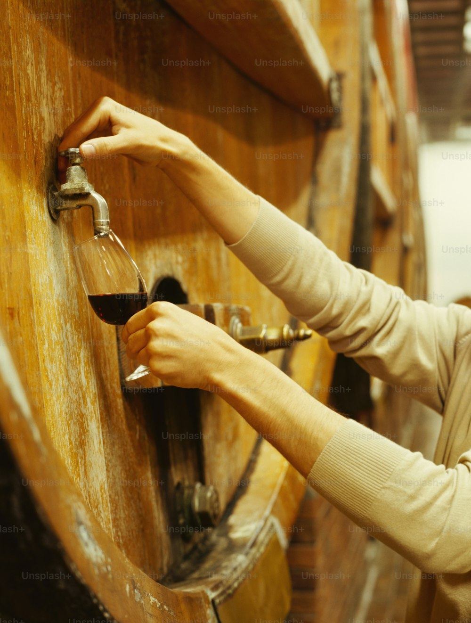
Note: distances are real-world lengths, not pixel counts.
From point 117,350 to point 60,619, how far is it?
427 mm

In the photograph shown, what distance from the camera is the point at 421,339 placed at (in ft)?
4.30

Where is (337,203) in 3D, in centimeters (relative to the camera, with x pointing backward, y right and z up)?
(-177, 30, 31)

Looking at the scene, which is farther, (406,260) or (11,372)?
(406,260)

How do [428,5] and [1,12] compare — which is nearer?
[1,12]

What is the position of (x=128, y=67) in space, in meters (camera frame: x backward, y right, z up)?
(-0.98, -0.17, 0.39)

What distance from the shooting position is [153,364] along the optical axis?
780 millimetres

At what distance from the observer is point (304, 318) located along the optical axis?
4.33ft

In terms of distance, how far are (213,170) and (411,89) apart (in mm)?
4767

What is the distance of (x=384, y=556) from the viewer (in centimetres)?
325

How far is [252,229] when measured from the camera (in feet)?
3.90

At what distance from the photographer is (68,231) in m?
0.77

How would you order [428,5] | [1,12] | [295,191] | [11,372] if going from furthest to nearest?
[428,5] > [295,191] > [1,12] > [11,372]

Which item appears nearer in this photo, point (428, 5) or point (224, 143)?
point (224, 143)

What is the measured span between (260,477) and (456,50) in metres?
7.36

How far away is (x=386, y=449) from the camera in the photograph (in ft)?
2.98

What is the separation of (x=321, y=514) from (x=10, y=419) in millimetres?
1735

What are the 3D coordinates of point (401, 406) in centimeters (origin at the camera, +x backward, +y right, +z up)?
(-461, 125, -72)

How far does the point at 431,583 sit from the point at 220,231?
776 mm

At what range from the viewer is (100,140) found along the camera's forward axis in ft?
2.60

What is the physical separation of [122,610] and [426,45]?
7.75 meters

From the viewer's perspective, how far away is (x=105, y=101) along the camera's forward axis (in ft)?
2.68

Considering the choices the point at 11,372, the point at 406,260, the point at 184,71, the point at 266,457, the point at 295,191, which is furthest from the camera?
the point at 406,260
